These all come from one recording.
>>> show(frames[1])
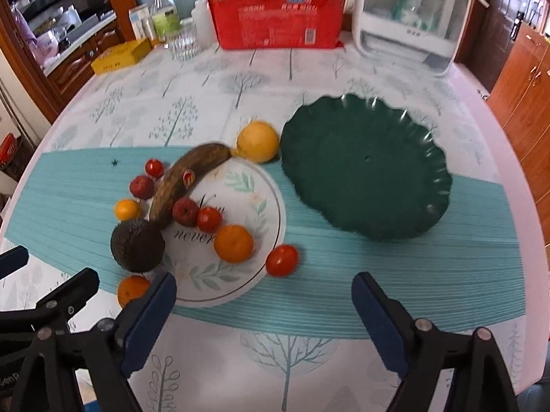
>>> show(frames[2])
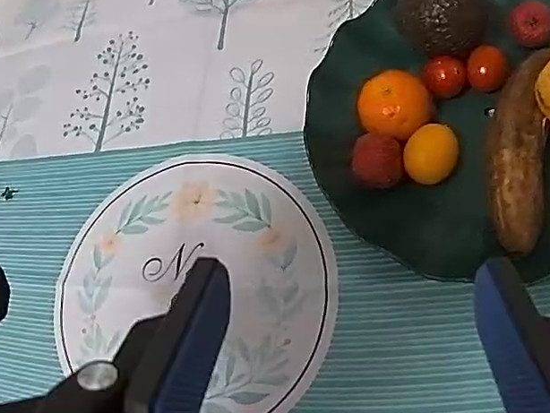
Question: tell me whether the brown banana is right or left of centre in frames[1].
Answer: Left

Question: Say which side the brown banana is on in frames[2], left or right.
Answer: Right

